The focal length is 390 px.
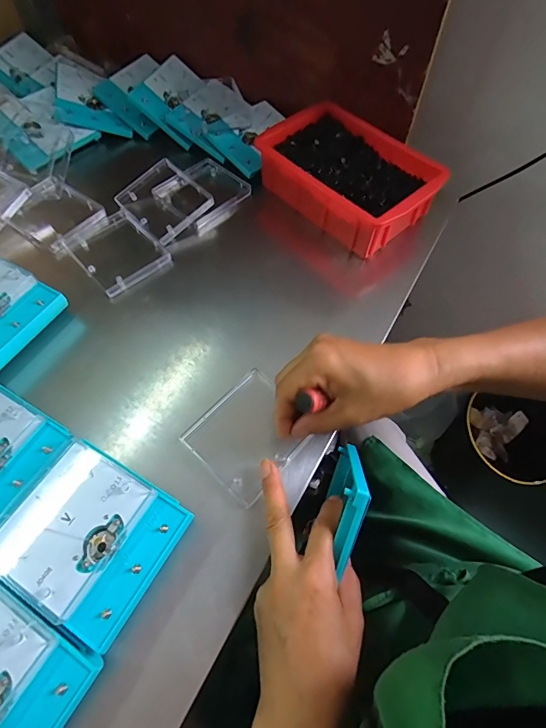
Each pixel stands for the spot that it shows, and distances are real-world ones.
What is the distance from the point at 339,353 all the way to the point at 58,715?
28.5 cm

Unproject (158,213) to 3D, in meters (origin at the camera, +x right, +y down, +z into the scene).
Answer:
(-0.146, -0.192, 0.496)

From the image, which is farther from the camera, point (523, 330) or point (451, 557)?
point (451, 557)

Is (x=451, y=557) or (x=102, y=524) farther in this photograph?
(x=451, y=557)

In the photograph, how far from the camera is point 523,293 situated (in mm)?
759

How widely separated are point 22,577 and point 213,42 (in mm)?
635

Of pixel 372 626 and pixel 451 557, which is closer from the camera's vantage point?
pixel 372 626

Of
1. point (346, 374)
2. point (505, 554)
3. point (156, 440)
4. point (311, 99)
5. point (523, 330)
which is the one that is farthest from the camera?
point (311, 99)

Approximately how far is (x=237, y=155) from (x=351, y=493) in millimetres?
442

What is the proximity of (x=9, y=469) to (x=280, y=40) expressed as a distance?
21.53 inches

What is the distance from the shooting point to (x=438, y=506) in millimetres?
534

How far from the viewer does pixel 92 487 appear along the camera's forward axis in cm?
29.1

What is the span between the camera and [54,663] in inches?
9.63

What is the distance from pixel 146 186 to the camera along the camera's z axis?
0.490 m

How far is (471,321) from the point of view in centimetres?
88.5

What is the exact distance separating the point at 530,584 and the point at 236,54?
0.643 metres

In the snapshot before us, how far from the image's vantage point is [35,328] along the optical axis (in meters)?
0.377

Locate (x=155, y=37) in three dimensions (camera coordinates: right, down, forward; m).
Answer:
(-0.167, -0.464, 0.554)

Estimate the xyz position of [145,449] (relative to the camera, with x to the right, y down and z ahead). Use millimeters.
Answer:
(-112, 75, 342)

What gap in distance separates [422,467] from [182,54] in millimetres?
719

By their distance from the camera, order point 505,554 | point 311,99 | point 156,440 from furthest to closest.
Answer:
point 311,99 > point 505,554 > point 156,440

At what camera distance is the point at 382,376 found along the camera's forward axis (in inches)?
10.48

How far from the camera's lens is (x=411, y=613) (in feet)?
1.175
